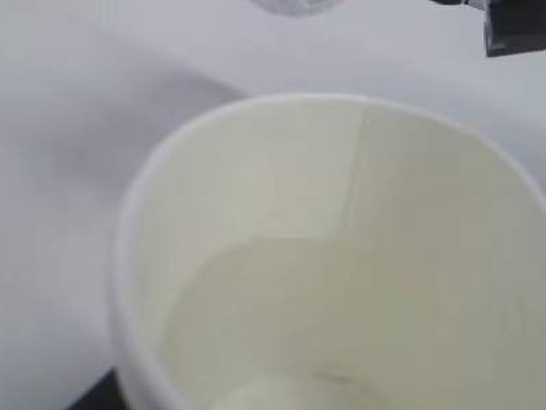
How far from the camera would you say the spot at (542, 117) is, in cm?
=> The depth is 40.8 cm.
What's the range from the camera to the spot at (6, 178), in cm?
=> Approximately 25.9 cm.
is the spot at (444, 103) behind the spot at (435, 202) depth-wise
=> Yes
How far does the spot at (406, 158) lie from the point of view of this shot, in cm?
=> The spot at (406, 158) sits about 11.4 cm away.
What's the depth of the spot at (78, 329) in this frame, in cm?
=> Estimated at 20.1 cm.
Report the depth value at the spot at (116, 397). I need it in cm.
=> The camera is 9.7 cm from the spot at (116, 397).
